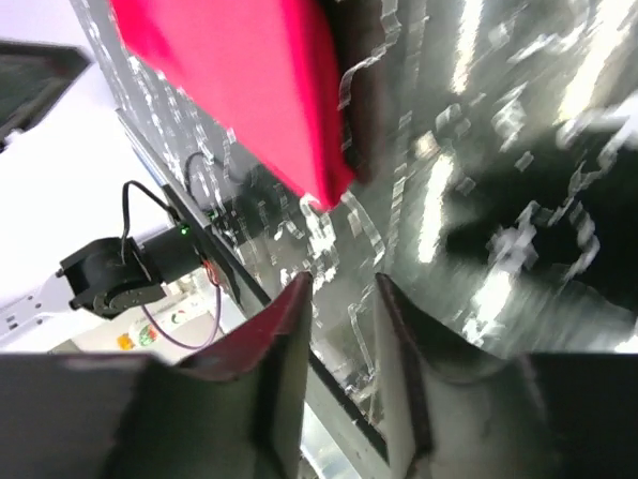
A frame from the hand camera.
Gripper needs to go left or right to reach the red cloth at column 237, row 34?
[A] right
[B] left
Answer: B
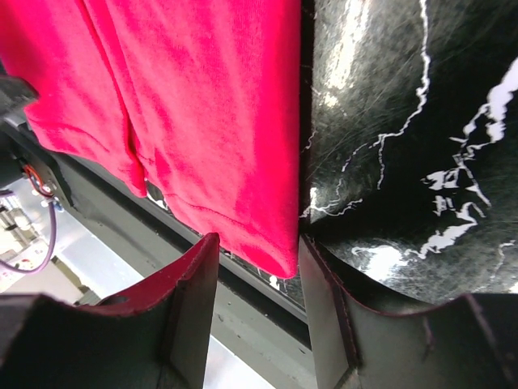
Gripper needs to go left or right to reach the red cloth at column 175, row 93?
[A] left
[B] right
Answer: A
